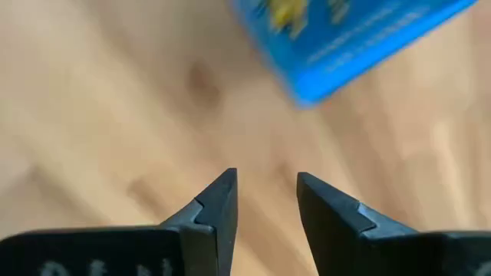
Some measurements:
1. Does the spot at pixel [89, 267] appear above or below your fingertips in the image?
The spot at pixel [89, 267] appears below the fingertips in the image.
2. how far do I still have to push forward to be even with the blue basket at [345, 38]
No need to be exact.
Something like 0.09 meters.
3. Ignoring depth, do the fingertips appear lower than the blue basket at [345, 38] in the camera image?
Yes.
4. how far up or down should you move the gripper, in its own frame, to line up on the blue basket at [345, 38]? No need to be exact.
Move the gripper 0.06 meters up.
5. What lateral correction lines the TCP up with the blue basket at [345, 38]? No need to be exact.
Roughly 0.06 meters right.
